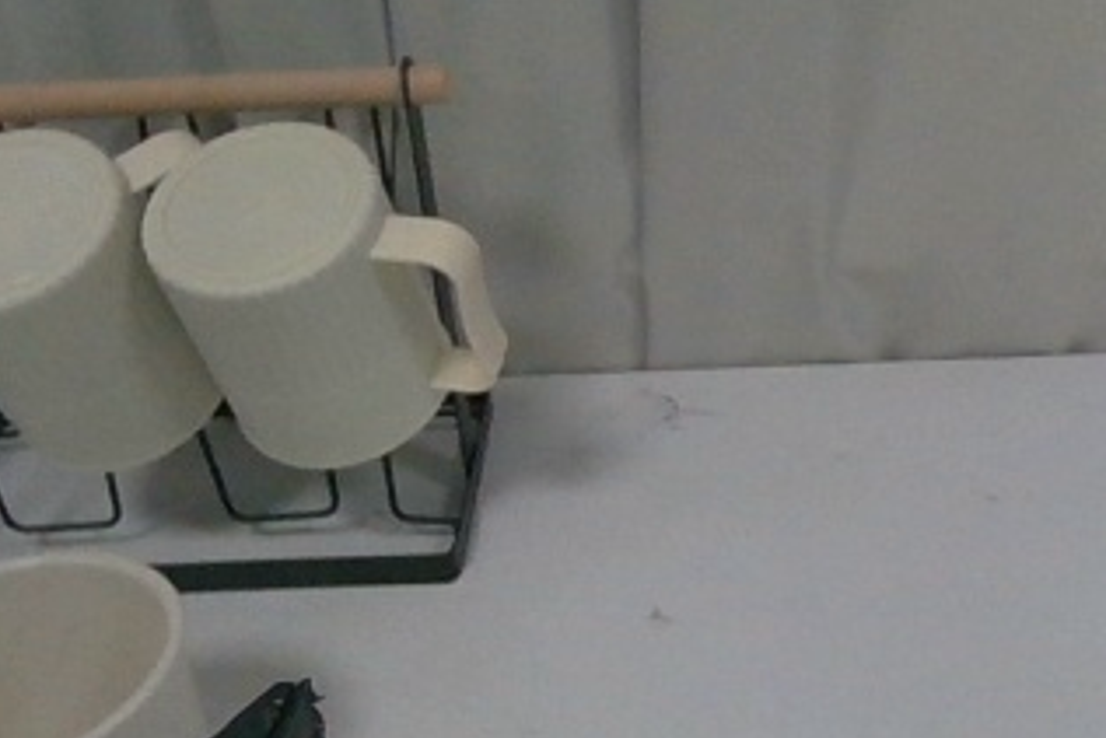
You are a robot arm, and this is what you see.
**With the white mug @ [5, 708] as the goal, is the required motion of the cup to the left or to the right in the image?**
left

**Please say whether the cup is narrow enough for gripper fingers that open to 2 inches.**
No

